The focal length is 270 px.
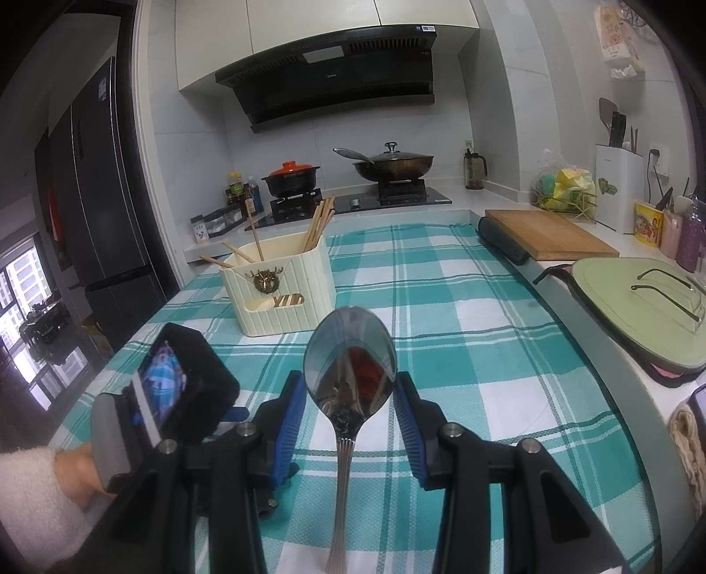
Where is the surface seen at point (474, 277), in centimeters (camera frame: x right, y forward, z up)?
(23.9, 47.3, 5.2)

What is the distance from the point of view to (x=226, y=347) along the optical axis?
1.359 ft

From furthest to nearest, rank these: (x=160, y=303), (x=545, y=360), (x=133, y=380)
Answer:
(x=160, y=303)
(x=545, y=360)
(x=133, y=380)

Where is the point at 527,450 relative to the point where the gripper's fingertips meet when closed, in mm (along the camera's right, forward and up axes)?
(50, -73, -5)

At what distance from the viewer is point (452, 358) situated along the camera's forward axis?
0.316 m

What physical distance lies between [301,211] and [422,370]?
0.880 meters

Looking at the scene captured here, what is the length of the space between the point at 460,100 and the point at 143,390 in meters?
1.512

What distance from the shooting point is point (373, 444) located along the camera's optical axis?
0.773 feet

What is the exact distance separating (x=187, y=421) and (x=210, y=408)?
1.5 cm

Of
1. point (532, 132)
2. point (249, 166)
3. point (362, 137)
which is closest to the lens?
point (532, 132)

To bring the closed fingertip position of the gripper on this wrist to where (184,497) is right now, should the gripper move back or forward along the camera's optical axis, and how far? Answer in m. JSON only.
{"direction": "back", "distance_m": 0.082}

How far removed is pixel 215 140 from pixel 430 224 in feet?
3.731

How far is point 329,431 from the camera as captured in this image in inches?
10.11

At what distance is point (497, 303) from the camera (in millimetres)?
391

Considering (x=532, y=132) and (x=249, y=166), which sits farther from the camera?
(x=249, y=166)

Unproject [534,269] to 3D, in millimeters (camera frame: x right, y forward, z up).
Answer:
(312, 375, 60)

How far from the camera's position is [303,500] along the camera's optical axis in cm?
19.1

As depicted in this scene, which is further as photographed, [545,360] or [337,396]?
[545,360]

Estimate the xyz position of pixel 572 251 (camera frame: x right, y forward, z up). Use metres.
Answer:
(0.384, 0.340, 0.093)

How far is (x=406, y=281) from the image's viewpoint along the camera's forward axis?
50.8cm

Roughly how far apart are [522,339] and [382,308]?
225 millimetres

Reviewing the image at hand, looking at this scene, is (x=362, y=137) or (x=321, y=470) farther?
(x=362, y=137)

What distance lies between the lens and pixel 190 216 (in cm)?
94.5

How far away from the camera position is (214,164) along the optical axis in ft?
3.557

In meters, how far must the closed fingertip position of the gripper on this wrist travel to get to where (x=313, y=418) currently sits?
0.173

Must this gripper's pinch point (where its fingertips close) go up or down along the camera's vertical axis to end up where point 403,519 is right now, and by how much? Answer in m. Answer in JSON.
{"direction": "down", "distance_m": 0.135}

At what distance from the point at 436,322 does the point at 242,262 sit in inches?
13.46
